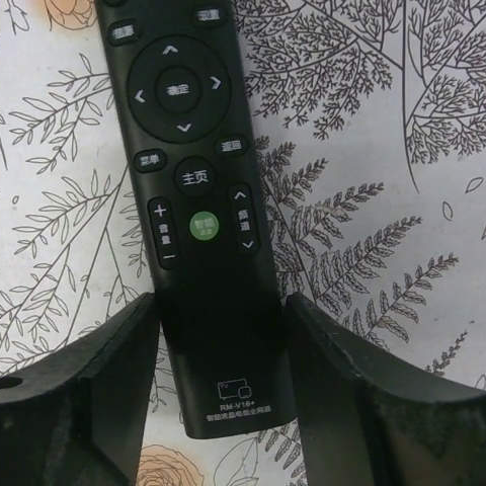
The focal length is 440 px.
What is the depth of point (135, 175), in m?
0.131
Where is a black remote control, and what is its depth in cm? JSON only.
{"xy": [170, 37], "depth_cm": 12.3}
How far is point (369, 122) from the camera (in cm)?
14.2
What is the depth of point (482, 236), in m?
0.150
